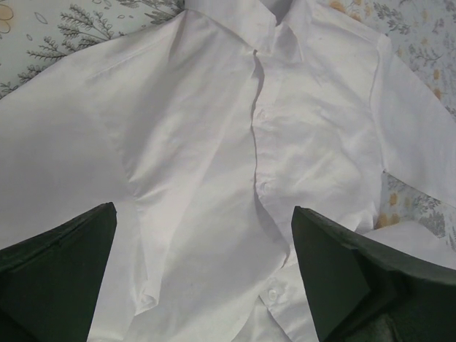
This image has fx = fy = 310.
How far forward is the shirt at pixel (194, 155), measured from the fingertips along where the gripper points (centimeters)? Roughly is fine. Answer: 10 cm.
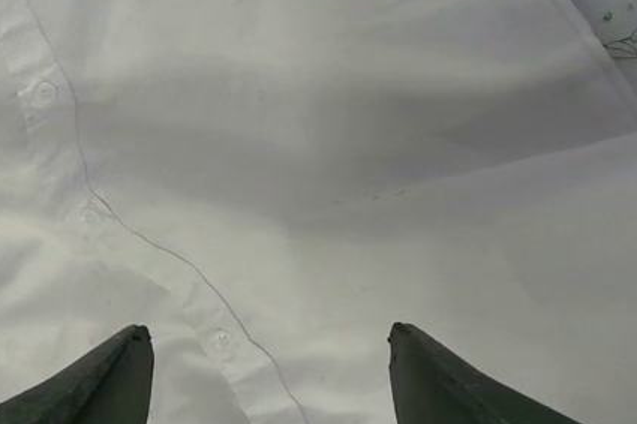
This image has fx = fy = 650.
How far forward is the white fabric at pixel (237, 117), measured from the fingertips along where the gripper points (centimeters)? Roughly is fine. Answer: 15 cm.
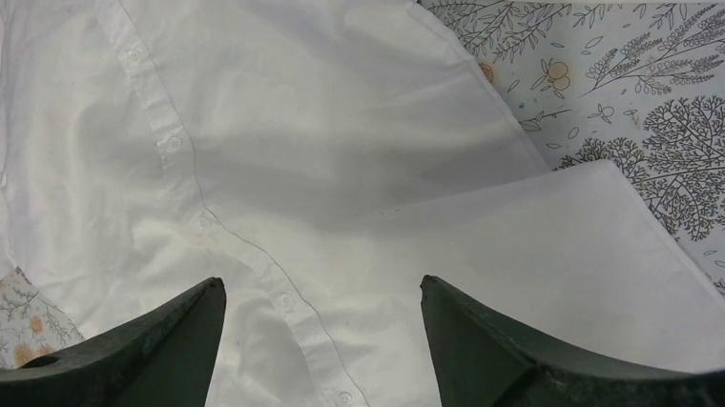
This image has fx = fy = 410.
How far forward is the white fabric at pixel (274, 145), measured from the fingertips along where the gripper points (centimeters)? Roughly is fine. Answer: 16 cm.
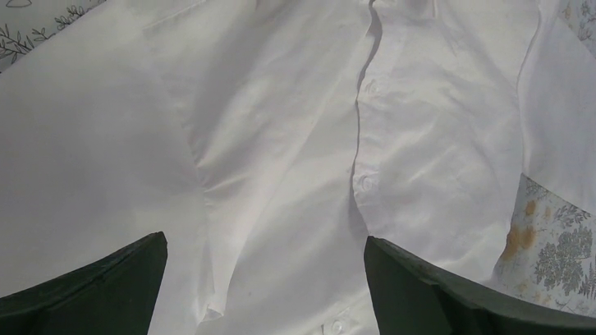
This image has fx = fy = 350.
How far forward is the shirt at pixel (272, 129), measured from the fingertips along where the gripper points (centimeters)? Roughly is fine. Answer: 10 cm.
